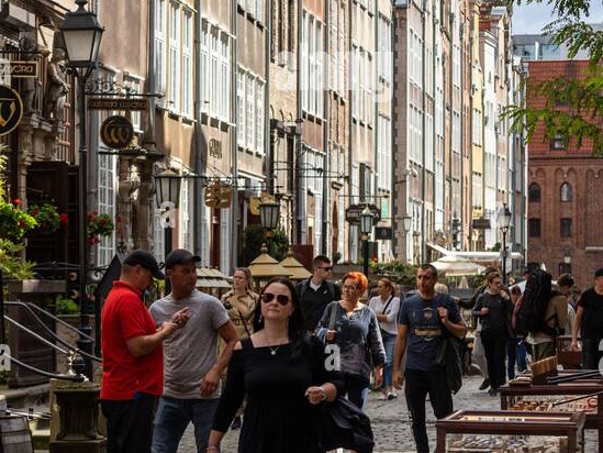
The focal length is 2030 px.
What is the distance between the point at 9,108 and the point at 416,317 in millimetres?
7364

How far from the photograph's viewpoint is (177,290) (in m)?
13.7

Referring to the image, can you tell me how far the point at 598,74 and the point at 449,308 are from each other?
9.29 metres

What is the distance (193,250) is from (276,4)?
12.4m

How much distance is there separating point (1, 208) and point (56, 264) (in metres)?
0.96

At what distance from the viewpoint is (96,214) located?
27.7 m

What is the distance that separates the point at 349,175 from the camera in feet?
201

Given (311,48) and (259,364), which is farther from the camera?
(311,48)

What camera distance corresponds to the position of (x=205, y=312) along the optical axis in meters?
13.5

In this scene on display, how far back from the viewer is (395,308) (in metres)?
24.5

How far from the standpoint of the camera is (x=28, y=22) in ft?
89.4

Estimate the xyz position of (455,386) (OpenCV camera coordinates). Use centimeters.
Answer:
(142, 148, 1891)

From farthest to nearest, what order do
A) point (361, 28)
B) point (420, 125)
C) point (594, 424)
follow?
1. point (420, 125)
2. point (361, 28)
3. point (594, 424)

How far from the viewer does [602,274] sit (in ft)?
85.8

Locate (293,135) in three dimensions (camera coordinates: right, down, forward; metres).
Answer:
(-0.19, -2.29, 51.37)

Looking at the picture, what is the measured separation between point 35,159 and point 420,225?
166 ft

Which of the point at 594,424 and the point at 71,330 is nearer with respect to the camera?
the point at 594,424

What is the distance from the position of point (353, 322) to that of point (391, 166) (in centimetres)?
5338

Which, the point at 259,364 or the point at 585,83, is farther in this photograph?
the point at 585,83

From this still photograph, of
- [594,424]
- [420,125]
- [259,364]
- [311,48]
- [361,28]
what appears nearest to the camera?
[259,364]

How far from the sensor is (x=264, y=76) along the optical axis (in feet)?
157

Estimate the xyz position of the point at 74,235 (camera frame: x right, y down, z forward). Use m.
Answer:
(-3.16, 0.13, 28.38)

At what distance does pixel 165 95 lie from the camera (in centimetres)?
3703
